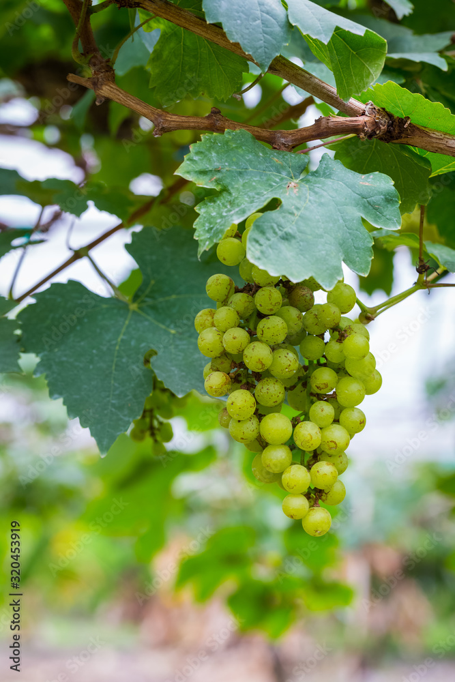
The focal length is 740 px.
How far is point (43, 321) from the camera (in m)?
0.496
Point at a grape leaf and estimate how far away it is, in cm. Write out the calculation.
Position in the image: (121, 335)
Edge pixels: (60, 397), (197, 260)
Apparent size = √((197 − 60)² + (397 − 260)²) = 194 px
Real size ≈ 12.9 cm
Depth = focal length × real size / apparent size = 740 × 12.9 / 194 = 49.2 cm
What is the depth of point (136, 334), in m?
0.497
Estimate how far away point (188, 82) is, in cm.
44.5
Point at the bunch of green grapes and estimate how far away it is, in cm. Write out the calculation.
Position in the image: (282, 374)
Edge pixels: (246, 221), (328, 527)
Apparent size = √((328 − 246)² + (527 − 221)²) = 317 px
Real size ≈ 15.6 cm
Depth = focal length × real size / apparent size = 740 × 15.6 / 317 = 36.4 cm
